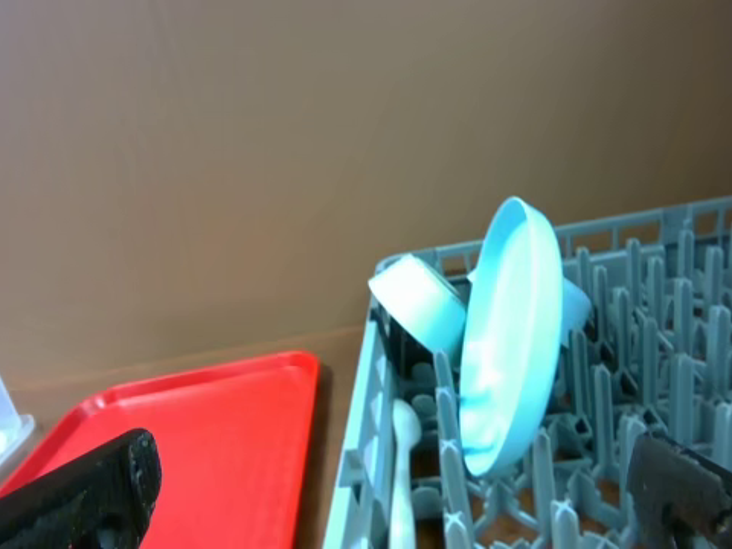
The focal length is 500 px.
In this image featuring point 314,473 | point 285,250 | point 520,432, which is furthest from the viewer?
point 285,250

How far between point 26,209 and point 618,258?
70.9cm

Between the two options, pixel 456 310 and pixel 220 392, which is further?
pixel 220 392

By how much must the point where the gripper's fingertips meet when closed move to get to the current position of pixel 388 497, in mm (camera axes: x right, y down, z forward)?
(9, 112, 228)

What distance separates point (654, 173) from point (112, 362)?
2.477ft

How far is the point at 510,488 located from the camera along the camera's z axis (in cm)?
32.9

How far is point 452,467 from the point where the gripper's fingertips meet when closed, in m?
0.207

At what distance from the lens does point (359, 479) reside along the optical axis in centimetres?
27.9

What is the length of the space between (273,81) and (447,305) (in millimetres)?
326

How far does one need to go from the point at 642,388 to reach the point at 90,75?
640 mm

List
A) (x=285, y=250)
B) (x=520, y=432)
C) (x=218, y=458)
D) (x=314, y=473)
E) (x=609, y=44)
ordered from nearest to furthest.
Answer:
(x=520, y=432) → (x=314, y=473) → (x=218, y=458) → (x=609, y=44) → (x=285, y=250)

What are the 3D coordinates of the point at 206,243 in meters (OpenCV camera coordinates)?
(-0.200, -0.039, 0.635)

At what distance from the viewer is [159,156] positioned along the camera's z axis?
0.596 meters

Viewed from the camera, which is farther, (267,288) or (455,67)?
(267,288)

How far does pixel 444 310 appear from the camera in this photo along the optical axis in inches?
16.58

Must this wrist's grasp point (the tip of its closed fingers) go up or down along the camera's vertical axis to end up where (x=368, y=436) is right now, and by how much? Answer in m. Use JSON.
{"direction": "down", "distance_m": 0.068}

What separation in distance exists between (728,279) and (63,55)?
0.752 metres

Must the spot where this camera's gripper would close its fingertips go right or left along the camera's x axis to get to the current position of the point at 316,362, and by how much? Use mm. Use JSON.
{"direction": "left", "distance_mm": 61}

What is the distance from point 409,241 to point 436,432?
27.5cm

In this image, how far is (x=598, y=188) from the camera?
582 mm

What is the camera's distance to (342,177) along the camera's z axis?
0.595 metres

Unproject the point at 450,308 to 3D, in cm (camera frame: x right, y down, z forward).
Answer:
(7.3, 2.9, 42.3)

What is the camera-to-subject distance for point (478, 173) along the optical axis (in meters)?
0.584

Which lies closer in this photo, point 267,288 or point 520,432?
point 520,432

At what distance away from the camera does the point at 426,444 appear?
0.406 m

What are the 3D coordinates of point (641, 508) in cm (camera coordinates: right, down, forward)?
(5.1, 4.4, 8.9)

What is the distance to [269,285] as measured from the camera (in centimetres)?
65.3
